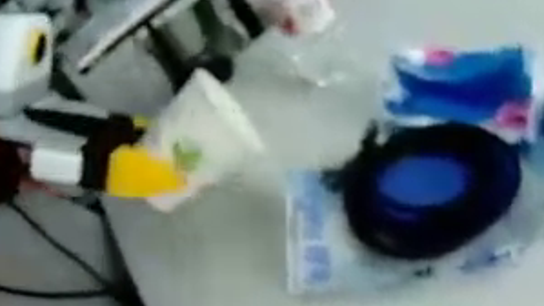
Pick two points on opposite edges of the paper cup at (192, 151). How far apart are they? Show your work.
Physical size ≈ 5.8 cm
Edge pixels: (163, 111), (216, 183)
Apparent size = sqrt((216 - 163)^2 + (183 - 111)^2) = 89 px
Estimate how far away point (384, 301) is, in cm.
20.5
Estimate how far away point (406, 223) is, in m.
0.217
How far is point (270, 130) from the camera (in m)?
0.384
